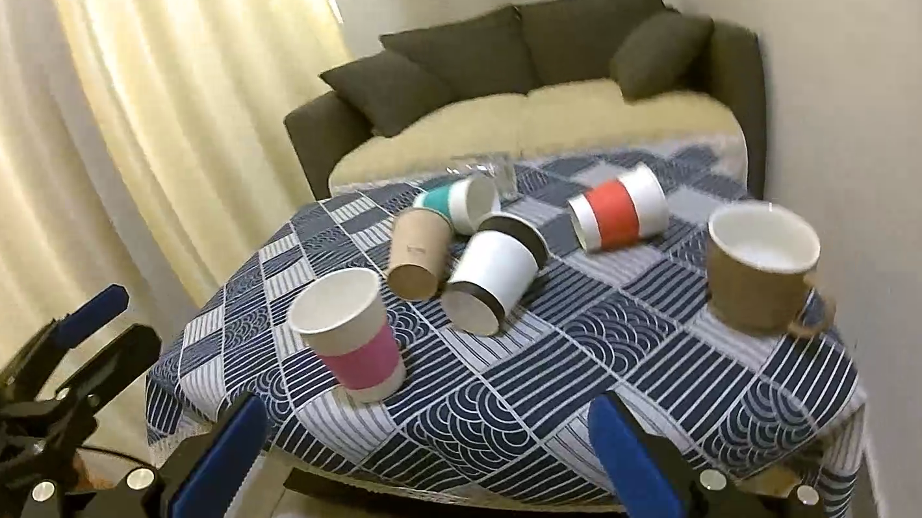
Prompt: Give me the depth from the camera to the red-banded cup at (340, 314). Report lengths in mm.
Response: 281 mm.

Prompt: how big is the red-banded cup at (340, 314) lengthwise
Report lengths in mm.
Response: 105 mm.

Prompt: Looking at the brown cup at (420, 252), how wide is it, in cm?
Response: 6.0 cm.

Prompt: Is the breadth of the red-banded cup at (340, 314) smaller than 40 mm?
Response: No.

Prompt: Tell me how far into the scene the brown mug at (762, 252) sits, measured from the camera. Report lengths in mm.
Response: 219 mm.

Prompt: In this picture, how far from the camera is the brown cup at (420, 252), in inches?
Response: 15.4 in.

